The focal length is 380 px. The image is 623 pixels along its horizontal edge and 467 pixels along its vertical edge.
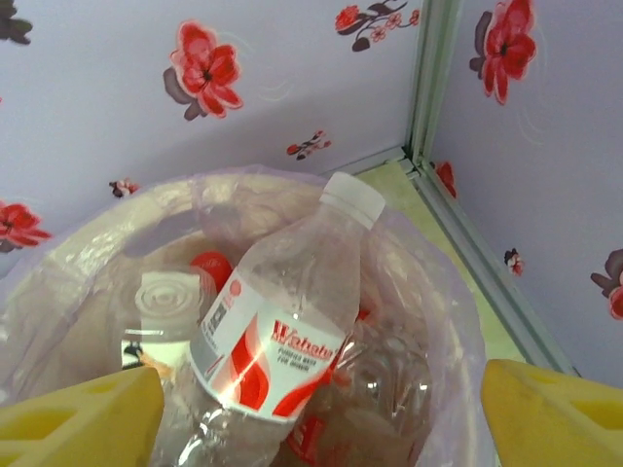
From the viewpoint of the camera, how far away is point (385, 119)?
0.581 meters

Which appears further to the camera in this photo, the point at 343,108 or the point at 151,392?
the point at 343,108

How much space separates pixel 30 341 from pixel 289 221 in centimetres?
16.8

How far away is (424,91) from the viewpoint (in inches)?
20.75

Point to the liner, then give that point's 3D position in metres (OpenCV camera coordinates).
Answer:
[428, 282], at (0.058, 0.024, 0.190)

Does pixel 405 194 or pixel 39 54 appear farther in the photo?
pixel 405 194

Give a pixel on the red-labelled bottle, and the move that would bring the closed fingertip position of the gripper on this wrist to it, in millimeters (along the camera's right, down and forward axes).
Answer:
[277,326], offset (-18, 6, 80)

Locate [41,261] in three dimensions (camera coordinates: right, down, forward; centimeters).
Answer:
(-16.3, 1.6, 22.3)

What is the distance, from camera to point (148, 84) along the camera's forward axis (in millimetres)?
411

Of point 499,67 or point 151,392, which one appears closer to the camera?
point 151,392

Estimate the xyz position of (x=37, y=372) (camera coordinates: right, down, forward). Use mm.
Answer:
(-160, 80, 216)

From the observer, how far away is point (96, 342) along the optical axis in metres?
0.259

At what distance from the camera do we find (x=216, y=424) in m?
0.177

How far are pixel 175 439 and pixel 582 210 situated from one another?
0.405 meters

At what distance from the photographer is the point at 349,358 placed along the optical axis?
0.197 metres

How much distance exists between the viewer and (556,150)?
1.241 feet

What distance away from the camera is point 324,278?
191 millimetres

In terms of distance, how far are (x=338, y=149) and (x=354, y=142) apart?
2.8 centimetres
